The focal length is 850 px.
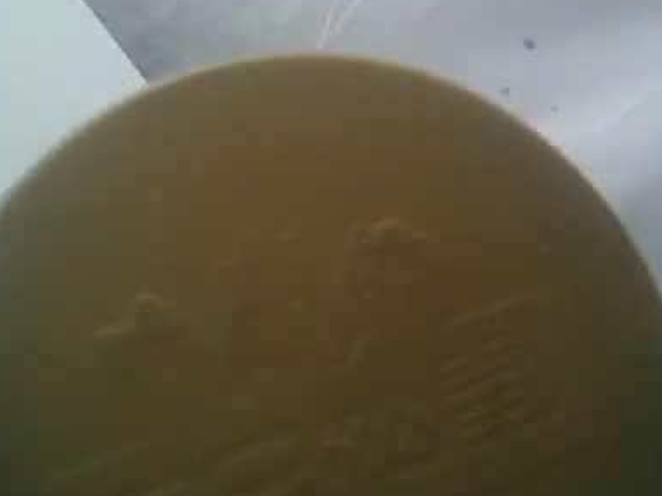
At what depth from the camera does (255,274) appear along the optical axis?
7.7 cm

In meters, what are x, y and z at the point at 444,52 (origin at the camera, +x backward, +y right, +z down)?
(-0.662, 0.089, -0.153)

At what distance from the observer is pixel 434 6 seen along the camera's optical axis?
0.65m

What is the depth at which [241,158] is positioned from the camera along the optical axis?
0.259ft

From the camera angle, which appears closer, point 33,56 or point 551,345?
point 551,345

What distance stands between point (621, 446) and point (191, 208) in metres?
0.04

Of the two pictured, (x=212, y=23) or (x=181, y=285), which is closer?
(x=181, y=285)

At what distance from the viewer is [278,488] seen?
0.244ft

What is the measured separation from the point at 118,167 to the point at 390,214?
2.6 cm

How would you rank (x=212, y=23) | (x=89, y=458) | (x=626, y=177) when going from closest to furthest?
(x=89, y=458) → (x=626, y=177) → (x=212, y=23)

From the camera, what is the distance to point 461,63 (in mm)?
658

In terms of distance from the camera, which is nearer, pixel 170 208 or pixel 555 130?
pixel 170 208

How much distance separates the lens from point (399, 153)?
3.17 inches

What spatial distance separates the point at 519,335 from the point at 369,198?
0.72 inches

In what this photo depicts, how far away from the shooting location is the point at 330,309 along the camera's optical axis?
0.08m

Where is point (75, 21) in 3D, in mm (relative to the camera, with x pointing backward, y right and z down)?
(-749, -230, -203)

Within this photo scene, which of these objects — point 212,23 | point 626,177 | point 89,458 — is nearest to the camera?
point 89,458

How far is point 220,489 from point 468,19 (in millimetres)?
605

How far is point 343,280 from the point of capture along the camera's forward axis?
0.08 m

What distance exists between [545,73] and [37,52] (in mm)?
416

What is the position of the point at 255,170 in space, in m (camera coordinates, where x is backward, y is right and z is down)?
(-0.079, -0.007, -0.007)

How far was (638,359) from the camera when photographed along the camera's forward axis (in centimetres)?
8.5
